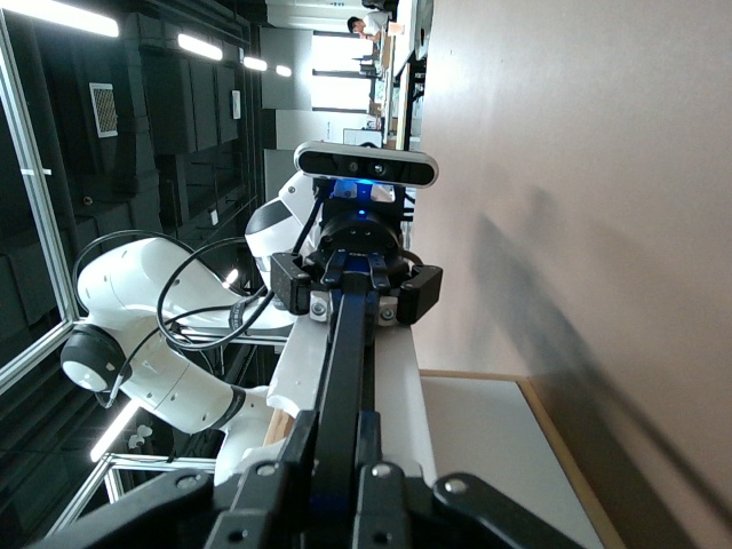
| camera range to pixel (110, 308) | 22 inches |
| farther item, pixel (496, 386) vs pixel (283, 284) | pixel (496, 386) |
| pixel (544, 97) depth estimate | 15 inches |
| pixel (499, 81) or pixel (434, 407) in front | pixel (434, 407) |
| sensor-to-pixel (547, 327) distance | 14 inches |
